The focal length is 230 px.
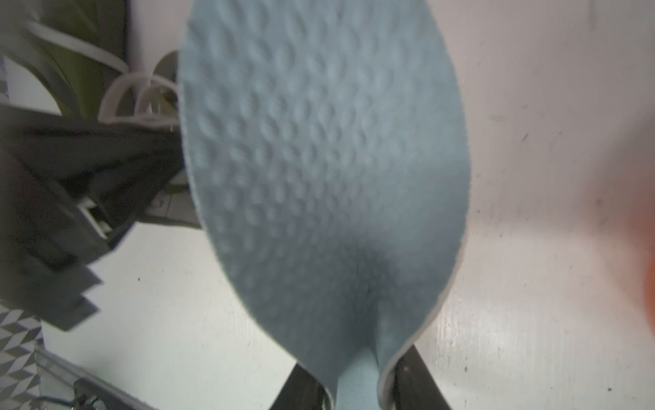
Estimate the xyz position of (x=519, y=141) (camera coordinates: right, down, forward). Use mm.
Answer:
(118, -41, 148)

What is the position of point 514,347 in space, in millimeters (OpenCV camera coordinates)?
(120, 86, 155)

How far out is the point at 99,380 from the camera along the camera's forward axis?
0.376 metres

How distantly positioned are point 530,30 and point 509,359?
20.0 cm

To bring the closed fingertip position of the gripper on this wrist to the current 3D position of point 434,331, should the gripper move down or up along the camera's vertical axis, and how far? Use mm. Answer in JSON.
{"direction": "down", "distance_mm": 34}

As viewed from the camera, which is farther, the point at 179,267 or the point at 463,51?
the point at 179,267

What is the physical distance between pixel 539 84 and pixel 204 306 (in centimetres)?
35.5

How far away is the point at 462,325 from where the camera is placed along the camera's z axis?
0.545ft

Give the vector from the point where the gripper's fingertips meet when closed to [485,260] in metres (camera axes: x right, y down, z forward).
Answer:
(0.098, -0.019, 0.064)

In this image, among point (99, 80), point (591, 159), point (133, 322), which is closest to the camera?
point (591, 159)

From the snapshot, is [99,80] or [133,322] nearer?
[99,80]

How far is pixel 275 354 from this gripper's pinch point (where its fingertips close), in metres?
0.175

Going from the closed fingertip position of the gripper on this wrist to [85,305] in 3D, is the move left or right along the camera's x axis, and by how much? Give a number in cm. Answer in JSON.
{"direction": "left", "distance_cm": 13.5}

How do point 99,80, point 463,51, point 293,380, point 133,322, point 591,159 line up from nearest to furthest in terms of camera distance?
point 293,380, point 591,159, point 463,51, point 99,80, point 133,322

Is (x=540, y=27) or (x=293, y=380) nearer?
(x=293, y=380)

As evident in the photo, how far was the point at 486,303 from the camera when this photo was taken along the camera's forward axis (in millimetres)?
160

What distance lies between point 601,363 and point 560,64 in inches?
6.71

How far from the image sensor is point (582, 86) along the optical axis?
0.445 ft

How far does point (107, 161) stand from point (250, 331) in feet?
0.628

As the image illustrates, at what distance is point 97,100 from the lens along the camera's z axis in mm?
263

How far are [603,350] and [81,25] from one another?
53.1 cm

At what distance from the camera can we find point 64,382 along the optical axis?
1.299 ft

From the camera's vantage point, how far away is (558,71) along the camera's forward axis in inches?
5.48

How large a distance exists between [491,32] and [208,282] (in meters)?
0.329

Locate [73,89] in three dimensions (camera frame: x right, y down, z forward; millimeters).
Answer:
(-292, -126, 256)

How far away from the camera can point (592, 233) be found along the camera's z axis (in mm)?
137

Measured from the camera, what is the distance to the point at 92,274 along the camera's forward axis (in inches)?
4.70
